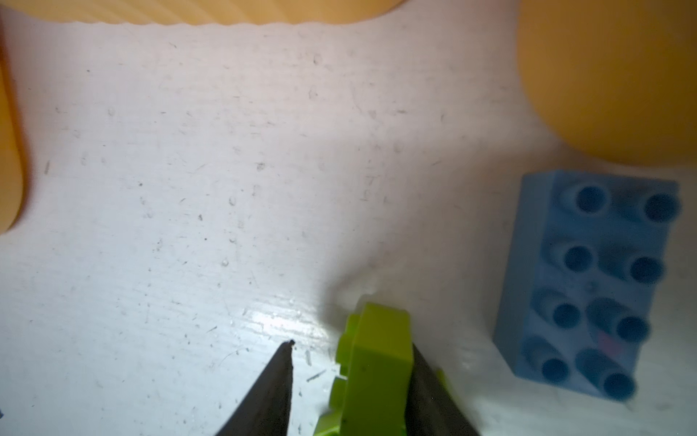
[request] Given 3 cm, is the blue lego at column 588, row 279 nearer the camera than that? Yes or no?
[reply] No.
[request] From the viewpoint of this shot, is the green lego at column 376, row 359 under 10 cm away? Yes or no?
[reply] Yes.
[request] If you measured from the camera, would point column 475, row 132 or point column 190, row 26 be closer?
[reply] Pretty sure it's point column 475, row 132.
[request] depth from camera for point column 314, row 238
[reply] The camera is 11.1 cm from point column 314, row 238.
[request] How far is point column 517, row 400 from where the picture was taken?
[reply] Close to 9.8 cm.
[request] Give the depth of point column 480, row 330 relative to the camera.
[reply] It's roughly 9.9 cm from the lens.
